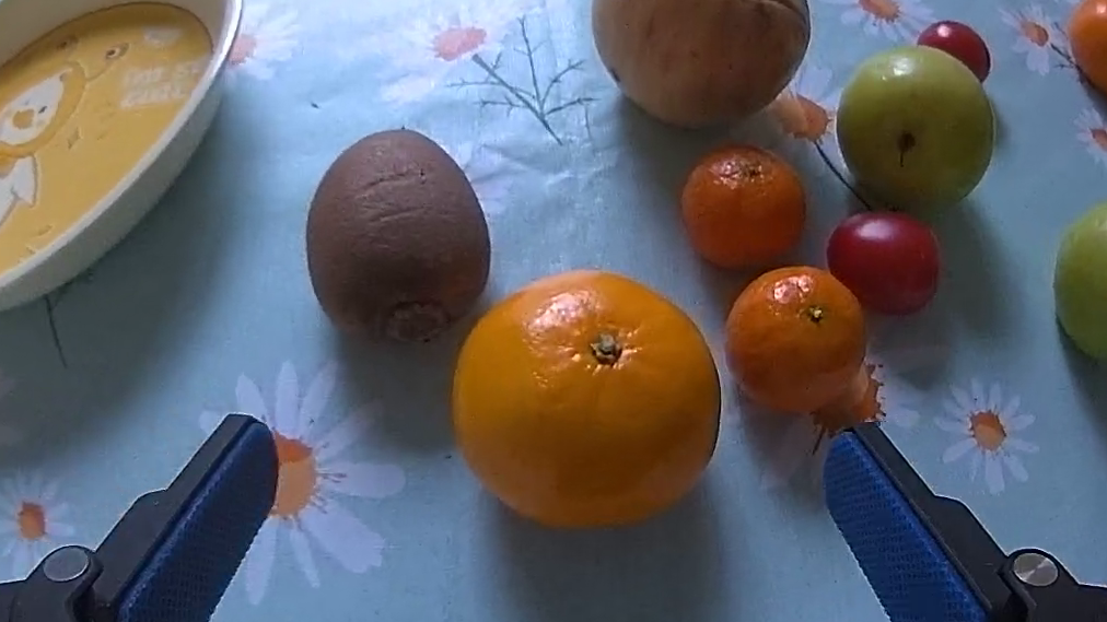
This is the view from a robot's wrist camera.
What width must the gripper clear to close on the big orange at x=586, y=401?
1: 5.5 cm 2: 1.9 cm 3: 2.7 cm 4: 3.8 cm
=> 1
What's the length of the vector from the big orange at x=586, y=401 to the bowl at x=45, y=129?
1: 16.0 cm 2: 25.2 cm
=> 2
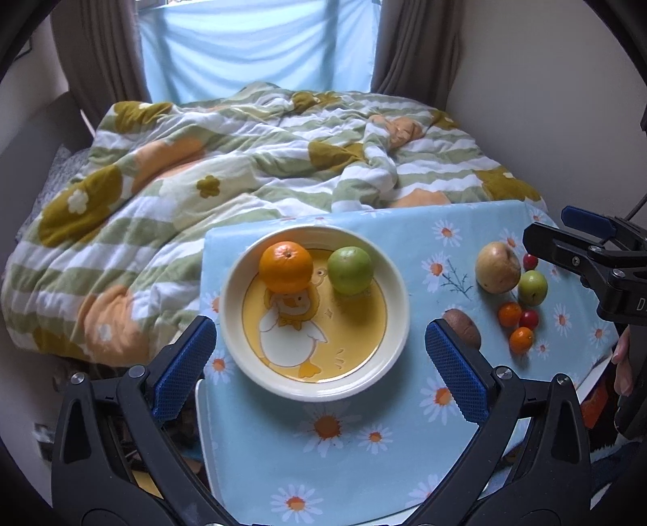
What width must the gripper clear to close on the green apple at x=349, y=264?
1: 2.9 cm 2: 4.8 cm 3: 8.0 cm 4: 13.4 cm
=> 2
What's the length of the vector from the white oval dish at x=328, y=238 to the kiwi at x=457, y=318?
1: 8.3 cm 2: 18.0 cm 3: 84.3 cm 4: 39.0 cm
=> 2
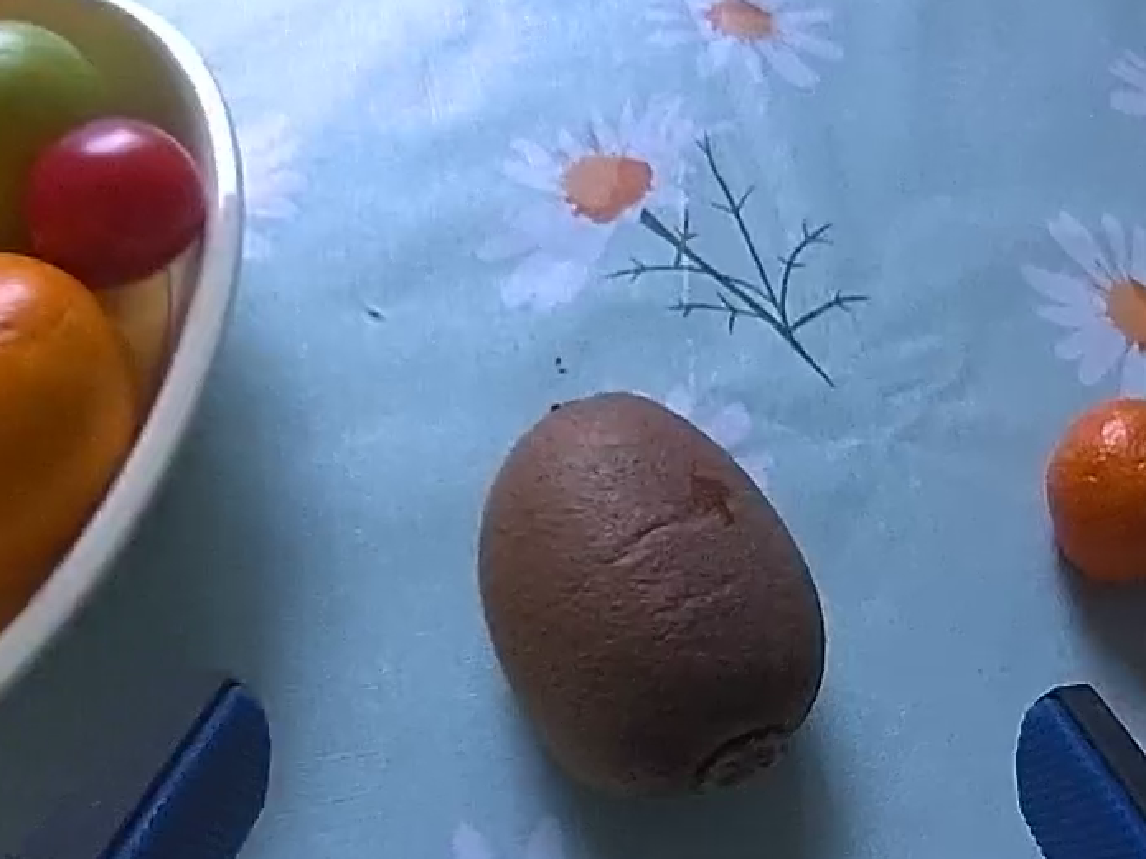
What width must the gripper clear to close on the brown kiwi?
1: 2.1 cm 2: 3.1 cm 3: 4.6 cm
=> 3
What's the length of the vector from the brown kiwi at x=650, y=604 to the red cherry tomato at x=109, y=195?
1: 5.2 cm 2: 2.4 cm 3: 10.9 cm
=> 3
